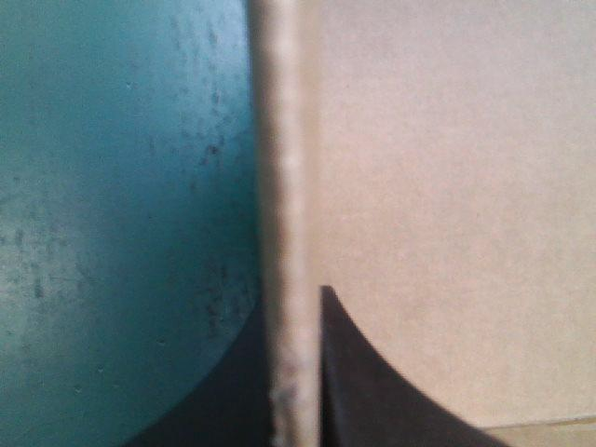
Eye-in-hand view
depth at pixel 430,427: 61 mm
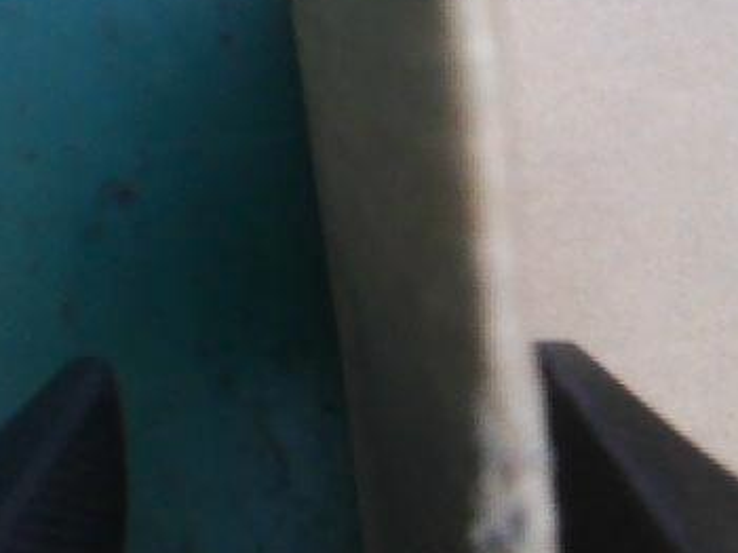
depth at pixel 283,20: 140 mm
